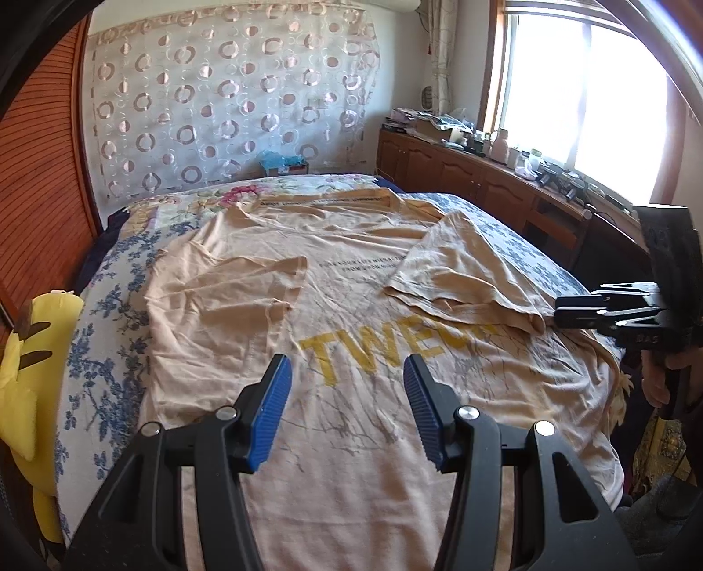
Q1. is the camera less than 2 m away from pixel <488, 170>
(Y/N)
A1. Y

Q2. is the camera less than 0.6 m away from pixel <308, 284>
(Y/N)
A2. Y

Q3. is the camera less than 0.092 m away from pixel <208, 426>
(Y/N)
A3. Y

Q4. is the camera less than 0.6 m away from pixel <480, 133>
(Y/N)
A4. N

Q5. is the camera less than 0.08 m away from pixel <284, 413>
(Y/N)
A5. N

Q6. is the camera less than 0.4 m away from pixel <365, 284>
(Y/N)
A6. Y

